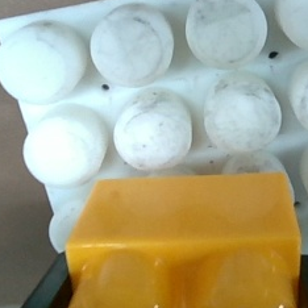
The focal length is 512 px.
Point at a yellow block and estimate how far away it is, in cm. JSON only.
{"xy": [182, 269], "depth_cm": 13.3}
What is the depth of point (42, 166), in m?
0.177
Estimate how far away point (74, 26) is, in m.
0.183
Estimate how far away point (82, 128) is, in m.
0.179
